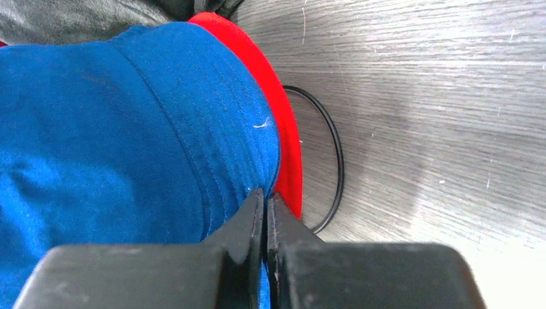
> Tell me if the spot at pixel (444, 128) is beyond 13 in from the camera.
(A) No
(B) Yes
(A)
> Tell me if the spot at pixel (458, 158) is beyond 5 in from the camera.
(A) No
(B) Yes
(B)
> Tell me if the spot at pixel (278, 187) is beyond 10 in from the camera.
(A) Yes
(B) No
(B)
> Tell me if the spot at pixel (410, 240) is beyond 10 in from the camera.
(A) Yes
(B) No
(B)
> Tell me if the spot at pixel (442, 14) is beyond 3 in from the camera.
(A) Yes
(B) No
(A)
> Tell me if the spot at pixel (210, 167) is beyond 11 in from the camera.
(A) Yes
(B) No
(B)
